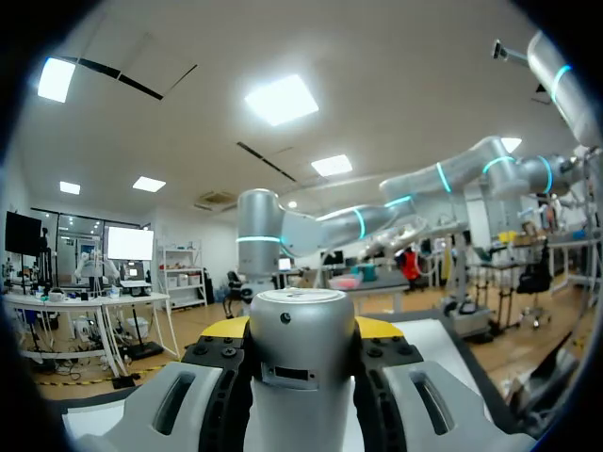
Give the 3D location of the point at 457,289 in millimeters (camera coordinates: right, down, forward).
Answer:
(1687, 631, 1694)

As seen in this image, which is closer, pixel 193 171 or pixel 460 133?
pixel 460 133

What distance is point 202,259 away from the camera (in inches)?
192.60

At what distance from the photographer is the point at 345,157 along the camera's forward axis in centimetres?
315.5

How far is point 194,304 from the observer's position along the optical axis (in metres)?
4.374

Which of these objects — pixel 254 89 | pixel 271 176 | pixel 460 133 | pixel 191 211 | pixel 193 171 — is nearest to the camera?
pixel 254 89

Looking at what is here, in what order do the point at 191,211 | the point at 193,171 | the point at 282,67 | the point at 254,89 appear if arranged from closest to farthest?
the point at 282,67, the point at 254,89, the point at 193,171, the point at 191,211

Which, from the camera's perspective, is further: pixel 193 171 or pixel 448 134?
pixel 193 171

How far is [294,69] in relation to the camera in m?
1.368

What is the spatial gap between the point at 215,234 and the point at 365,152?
4550mm

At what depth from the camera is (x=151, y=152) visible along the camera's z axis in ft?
6.735

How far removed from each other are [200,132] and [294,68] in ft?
4.600

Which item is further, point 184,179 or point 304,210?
point 304,210

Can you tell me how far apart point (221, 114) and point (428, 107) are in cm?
248.2

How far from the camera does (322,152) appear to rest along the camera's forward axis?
2.939 m

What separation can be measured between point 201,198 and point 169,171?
1436mm

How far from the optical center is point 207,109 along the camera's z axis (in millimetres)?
1678

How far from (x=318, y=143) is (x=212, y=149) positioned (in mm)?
1542

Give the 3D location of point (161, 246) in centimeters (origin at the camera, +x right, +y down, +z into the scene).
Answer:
(-349.4, 31.9, 391.1)

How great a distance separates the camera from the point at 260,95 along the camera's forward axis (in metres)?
1.552

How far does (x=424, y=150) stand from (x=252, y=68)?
2.962m

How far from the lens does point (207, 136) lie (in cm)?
213.3

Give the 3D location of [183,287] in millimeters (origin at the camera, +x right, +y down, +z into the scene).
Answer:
(-2887, 1286, 3935)
